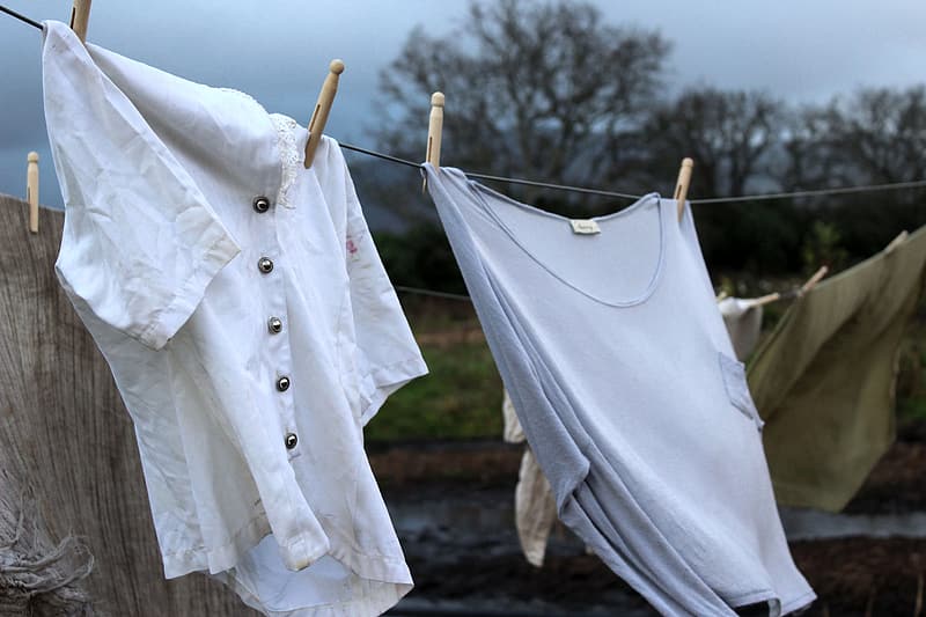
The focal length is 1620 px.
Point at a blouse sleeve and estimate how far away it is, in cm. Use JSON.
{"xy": [124, 204], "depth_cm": 123.3}
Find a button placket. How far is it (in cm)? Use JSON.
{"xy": [277, 323], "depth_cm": 130.6}
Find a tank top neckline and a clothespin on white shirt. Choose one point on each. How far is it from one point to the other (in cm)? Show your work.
Tank top neckline: at (566, 220), depth: about 169.5 cm
Clothespin on white shirt: at (322, 110), depth: about 138.6 cm
Gap in the image plane: about 24.2 cm
Depth gap = 169.5 - 138.6 = 30.9 cm
Total distance = sqrt(gap in the image plane^2 + depth gap^2) = sqrt(24.2^2 + 30.9^2) = 39.2 cm
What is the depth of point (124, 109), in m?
1.25
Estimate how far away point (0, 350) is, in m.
1.36
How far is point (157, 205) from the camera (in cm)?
124.1
